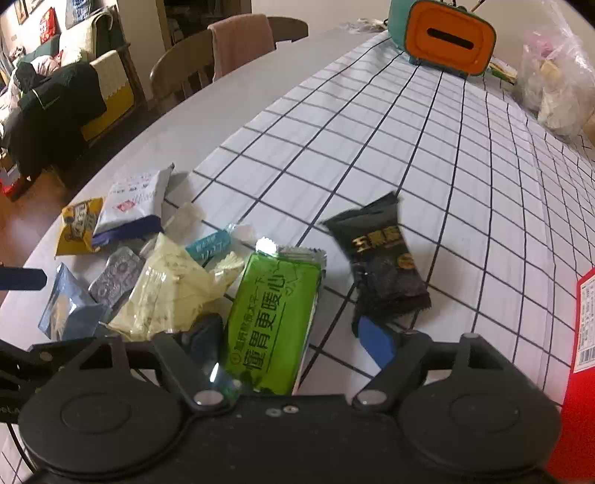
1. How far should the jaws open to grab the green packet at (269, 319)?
0.044 m
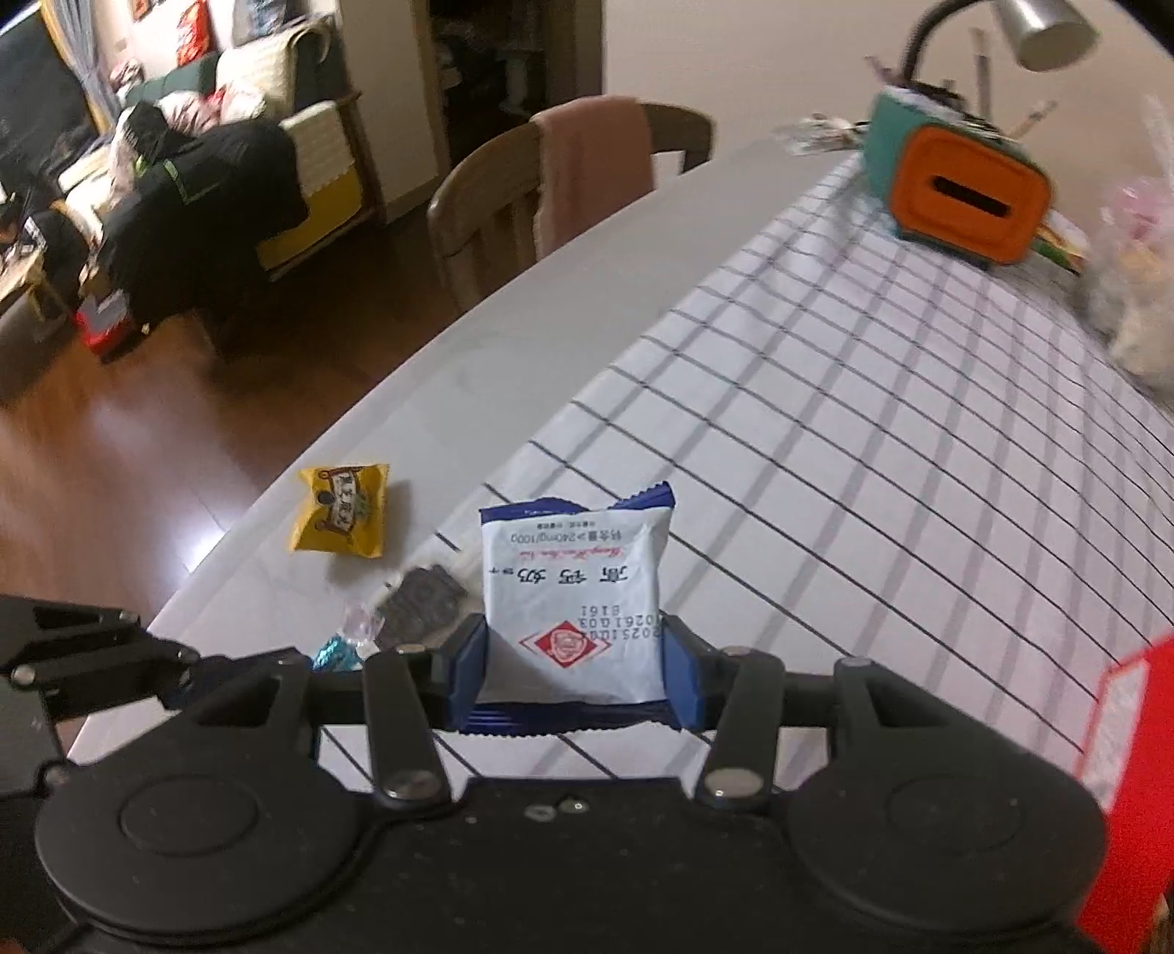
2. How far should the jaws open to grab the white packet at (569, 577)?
0.045 m
